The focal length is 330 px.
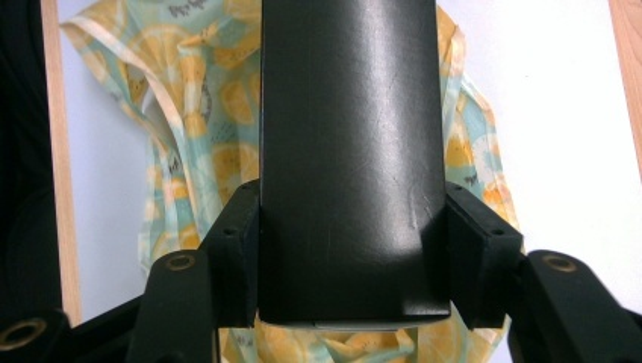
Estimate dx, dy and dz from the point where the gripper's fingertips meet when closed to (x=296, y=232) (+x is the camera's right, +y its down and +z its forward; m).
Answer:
(-0.015, 0.007, -0.027)

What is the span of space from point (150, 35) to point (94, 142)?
9.5 centimetres

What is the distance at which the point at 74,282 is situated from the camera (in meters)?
0.217

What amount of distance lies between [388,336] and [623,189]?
291 millimetres

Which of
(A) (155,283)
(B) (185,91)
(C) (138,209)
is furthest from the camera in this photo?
(C) (138,209)

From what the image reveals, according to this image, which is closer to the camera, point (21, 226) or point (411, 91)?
point (411, 91)

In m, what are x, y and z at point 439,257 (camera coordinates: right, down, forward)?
(0.031, 0.020, 0.086)

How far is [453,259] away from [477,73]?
26.5 centimetres

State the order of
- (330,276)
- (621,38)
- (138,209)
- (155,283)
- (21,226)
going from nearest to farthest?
1. (155,283)
2. (330,276)
3. (138,209)
4. (21,226)
5. (621,38)

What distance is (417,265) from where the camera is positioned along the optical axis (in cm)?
8.5

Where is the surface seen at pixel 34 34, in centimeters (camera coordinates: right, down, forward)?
(-26.2, -13.5, 30.0)

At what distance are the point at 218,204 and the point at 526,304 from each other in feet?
0.521

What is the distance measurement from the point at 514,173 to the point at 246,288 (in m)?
0.294

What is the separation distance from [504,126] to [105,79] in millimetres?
314

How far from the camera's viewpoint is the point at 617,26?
0.346m

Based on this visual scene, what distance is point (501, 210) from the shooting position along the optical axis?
0.264 meters

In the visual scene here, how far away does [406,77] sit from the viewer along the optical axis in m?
0.092

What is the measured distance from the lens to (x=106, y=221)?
0.224 m

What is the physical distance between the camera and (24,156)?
29.5cm

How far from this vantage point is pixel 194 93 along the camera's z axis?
0.187 m

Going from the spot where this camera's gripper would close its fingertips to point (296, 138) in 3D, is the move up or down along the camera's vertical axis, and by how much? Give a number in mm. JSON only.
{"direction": "up", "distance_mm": 18}

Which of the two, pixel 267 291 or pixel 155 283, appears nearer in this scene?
pixel 155 283

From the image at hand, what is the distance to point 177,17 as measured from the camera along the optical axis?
0.592 ft

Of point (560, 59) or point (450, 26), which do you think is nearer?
point (450, 26)

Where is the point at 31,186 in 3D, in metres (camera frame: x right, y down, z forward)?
(-0.260, 0.005, 0.293)

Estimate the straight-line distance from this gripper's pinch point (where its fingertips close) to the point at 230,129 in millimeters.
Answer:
132

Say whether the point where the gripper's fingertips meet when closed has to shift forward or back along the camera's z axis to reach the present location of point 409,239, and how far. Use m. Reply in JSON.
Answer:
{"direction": "back", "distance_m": 0.027}
